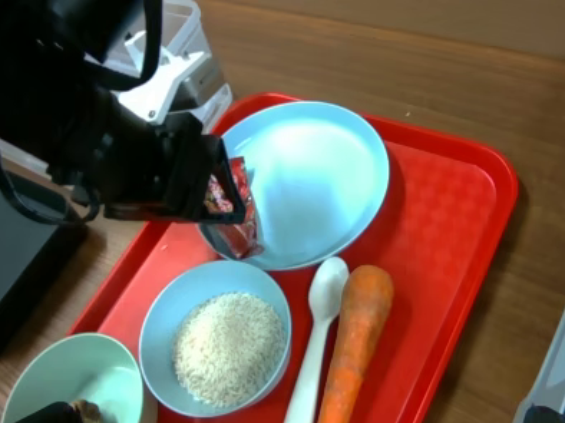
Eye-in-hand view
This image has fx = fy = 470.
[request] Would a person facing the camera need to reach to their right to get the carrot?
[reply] no
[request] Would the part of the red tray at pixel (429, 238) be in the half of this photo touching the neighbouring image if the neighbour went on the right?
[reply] yes
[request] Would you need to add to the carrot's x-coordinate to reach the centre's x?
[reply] no
